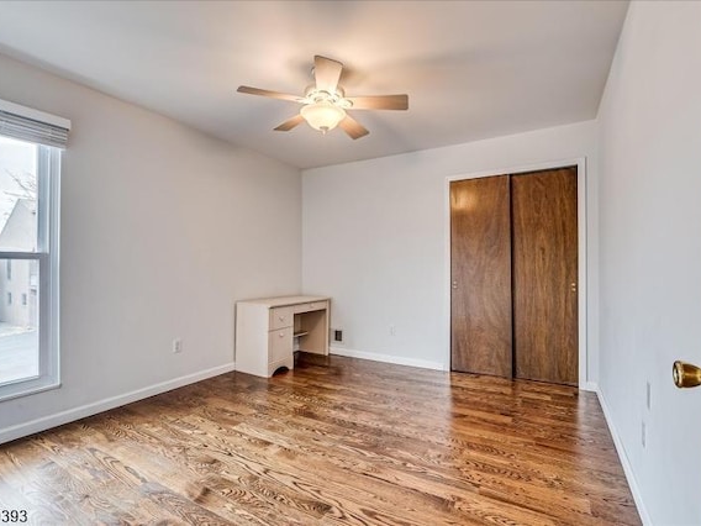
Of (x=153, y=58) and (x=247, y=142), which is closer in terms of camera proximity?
(x=153, y=58)

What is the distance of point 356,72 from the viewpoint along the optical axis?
8.02ft

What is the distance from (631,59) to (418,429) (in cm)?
240

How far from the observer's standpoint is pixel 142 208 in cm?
307

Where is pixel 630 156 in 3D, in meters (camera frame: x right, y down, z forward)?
(1.40, -0.54, 1.83)

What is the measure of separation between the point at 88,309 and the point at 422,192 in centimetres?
320

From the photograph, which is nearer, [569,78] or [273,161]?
[569,78]

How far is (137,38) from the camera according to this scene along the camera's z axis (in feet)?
6.97

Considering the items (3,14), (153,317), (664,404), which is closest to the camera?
(664,404)

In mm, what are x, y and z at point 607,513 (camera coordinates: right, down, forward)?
(1142, 1108, 1623)

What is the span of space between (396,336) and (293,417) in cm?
181

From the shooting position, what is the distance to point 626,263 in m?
1.96

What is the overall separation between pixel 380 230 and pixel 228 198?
1705mm

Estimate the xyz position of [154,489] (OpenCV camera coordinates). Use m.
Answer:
(-0.96, 1.11, 1.84)

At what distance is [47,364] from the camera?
2551 millimetres

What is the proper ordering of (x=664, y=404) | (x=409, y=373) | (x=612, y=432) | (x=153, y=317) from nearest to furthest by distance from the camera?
(x=664, y=404) < (x=612, y=432) < (x=153, y=317) < (x=409, y=373)

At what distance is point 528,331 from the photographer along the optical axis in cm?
350

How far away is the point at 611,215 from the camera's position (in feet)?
8.04

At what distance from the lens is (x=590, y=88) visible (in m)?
2.62

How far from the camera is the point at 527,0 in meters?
1.78

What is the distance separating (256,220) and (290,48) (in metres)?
2.27

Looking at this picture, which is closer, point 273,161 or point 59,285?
point 59,285

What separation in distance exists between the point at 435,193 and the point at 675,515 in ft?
10.6
